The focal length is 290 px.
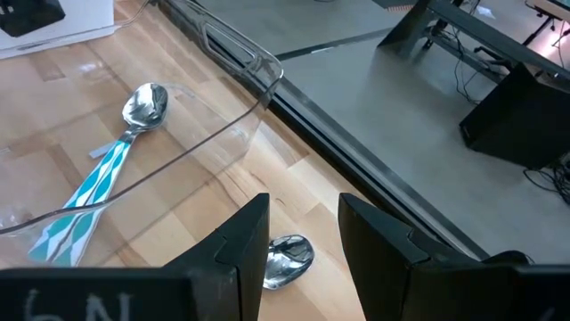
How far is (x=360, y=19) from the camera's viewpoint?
304.5cm

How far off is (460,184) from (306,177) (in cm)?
181.1

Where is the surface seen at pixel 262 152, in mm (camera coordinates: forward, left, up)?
(347, 25, 7)

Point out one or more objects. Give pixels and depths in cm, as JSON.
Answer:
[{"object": "spoon", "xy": [287, 254], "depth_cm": 25.5}]

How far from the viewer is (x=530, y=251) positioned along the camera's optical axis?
1.583 m

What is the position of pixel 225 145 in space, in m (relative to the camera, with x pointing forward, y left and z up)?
(0.338, 0.067, 0.014)

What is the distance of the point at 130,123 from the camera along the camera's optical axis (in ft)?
0.994

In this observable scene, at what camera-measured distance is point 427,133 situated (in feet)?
6.679

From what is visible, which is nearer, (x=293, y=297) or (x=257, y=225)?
(x=257, y=225)

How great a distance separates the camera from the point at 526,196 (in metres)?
1.889

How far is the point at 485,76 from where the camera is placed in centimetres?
259.2

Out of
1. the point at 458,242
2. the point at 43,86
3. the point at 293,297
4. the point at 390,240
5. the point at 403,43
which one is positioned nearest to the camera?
the point at 390,240

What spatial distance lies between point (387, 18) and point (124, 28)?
349.2 centimetres

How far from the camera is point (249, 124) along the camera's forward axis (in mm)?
371

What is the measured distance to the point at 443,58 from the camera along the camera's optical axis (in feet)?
9.637

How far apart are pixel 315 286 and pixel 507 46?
2483mm

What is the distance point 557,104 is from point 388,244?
7.630 ft

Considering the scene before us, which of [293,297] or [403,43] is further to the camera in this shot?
[403,43]
